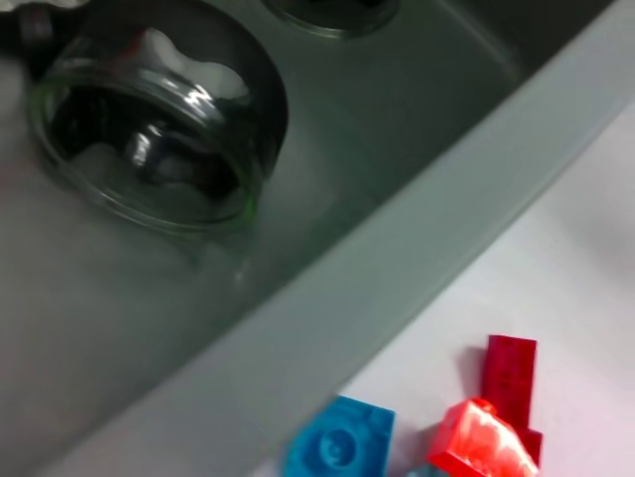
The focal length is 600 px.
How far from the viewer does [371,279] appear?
0.193 ft

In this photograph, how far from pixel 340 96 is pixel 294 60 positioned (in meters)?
0.03

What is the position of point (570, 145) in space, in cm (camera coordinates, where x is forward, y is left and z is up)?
(7.1, -3.0, 1.1)

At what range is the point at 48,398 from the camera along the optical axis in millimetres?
190

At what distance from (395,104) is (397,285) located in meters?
0.22

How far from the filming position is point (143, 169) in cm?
21.9

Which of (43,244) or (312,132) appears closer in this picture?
(43,244)

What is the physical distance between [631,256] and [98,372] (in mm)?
217

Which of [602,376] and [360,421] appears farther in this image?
[602,376]

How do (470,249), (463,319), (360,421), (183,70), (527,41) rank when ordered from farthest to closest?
1. (527,41)
2. (463,319)
3. (360,421)
4. (183,70)
5. (470,249)

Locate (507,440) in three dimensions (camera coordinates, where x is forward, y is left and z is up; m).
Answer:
(0.188, -0.060, -0.061)

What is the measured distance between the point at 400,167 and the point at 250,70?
0.317ft

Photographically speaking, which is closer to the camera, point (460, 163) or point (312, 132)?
point (460, 163)

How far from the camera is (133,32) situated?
166 mm

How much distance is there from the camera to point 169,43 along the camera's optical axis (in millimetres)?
166

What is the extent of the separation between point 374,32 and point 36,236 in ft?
0.57

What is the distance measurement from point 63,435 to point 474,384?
14.0 centimetres

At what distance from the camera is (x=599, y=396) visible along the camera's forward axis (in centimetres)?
22.9

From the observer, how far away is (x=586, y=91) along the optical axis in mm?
75

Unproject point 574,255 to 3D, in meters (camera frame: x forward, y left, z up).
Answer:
(0.255, -0.110, -0.006)

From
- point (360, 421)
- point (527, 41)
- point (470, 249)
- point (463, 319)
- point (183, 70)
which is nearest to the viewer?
point (470, 249)

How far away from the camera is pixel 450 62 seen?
0.29 metres

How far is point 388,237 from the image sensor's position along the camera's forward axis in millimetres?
61
